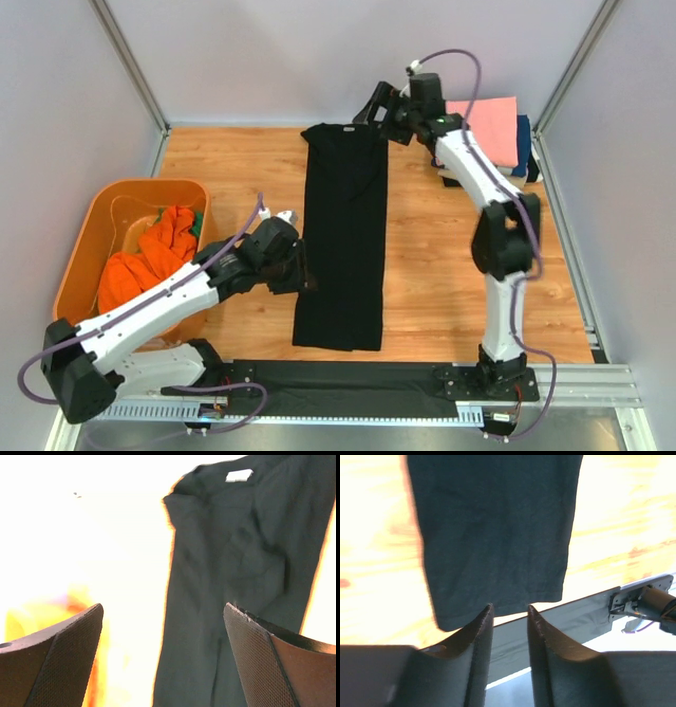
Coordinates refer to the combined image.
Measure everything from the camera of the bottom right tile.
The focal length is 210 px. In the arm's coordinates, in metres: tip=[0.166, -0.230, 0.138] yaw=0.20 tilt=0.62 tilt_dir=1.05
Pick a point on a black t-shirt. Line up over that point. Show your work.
Black t-shirt: pixel (497, 533)
Where the gripper would land: (466, 561)
Gap right in the picture ~ 0.042 m
Gap up in the picture ~ 0.030 m
Picture right, in the arm's axes = (cos(yaw), sin(yaw)) = (cos(0.20), sin(0.20)) = (0.980, 0.199)
Picture up, in the arm's axes = (-sin(yaw), cos(yaw)) = (-0.199, 0.980)
Move = gap right * picture right + gap up * picture up = 0.042 * (0.980, 0.199) + 0.030 * (-0.199, 0.980) = (0.035, 0.038) m
Target = tip + move = (0.166, -0.230) + (0.035, 0.038) = (0.201, -0.192) m
Length of the move = sqrt(0.035**2 + 0.038**2) = 0.052 m
Already lined up (within 0.02 m)? 0.052 >= 0.02, so no
